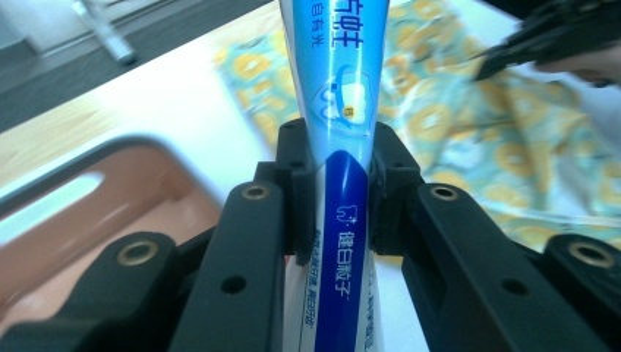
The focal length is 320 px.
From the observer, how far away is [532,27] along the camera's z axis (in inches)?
12.98

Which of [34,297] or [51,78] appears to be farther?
[51,78]

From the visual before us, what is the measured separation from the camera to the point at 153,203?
298mm

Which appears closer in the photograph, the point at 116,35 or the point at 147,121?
the point at 147,121

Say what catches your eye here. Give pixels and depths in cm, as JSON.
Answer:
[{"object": "tray", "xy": [110, 220], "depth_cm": 28.1}, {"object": "tube", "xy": [341, 182], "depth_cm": 8.9}, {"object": "bag", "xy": [440, 125], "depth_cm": 35.7}]

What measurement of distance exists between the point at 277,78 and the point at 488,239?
1.149ft

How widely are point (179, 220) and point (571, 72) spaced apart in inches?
17.32

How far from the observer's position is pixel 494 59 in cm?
35.3

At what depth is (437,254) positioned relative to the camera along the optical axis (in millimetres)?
67

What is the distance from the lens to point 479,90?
379mm

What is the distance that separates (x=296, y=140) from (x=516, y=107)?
349 mm

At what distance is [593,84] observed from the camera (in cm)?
35.6

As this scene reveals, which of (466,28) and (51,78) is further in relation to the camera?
(51,78)

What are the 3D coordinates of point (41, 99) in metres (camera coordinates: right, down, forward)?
(-0.992, -0.285, 1.163)

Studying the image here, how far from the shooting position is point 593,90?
422 mm

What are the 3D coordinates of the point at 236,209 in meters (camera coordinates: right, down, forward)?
(-0.017, 0.007, 0.073)

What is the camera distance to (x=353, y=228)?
0.090 meters

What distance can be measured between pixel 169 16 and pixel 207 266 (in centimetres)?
170.8
